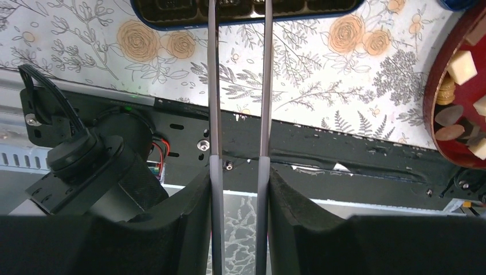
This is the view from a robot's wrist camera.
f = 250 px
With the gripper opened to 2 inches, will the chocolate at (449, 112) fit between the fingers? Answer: yes
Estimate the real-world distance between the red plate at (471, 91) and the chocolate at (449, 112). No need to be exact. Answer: roughly 2 inches
